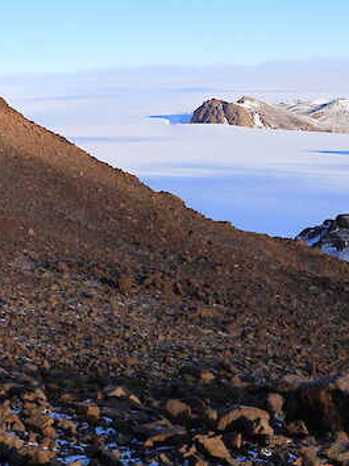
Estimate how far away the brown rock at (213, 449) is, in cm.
498.4
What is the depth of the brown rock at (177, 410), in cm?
610.5
